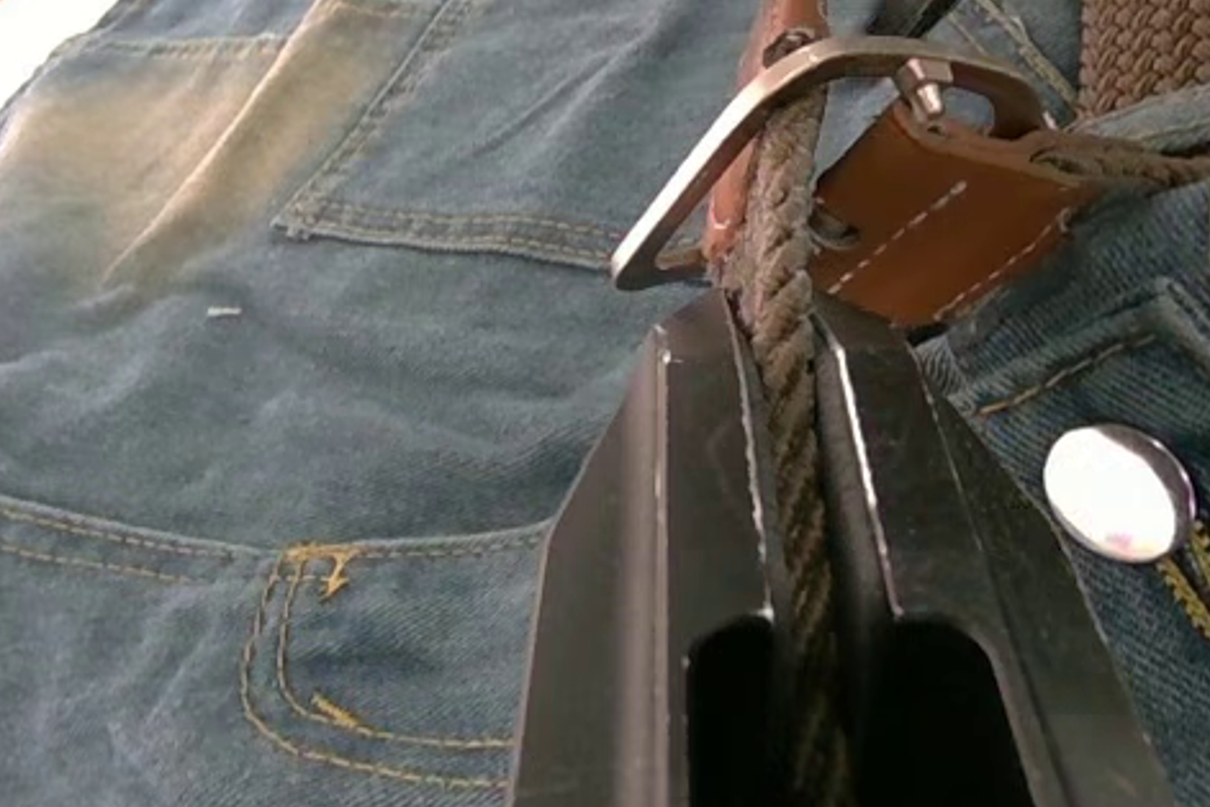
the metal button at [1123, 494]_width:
16 mm
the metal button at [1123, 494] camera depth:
113 mm
